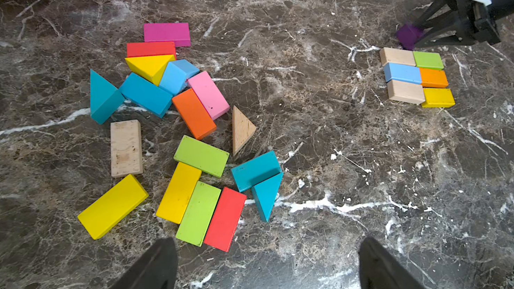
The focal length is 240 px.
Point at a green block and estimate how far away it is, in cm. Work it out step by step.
Position in the image: (206, 194)
Edges: (186, 209), (211, 218)
Apparent size = √((211 - 186)² + (218 - 209)²) = 27 px
True size ≈ 3.0 cm
Depth = focal length · true size / apparent size = 240 · 3.0 / 27 = 26.7 cm
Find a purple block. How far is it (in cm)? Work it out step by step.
Position in the image: (159, 32)
Edges: (144, 34), (189, 34)
Apparent size = 189 - 144 = 45 px
True size ≈ 6.0 cm
Depth = focal length · true size / apparent size = 240 · 6.0 / 45 = 32.0 cm
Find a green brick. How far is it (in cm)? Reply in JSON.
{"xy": [427, 60], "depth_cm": 42.9}
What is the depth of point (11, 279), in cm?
22.6
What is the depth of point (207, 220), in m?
0.27
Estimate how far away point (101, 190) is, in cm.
26.6
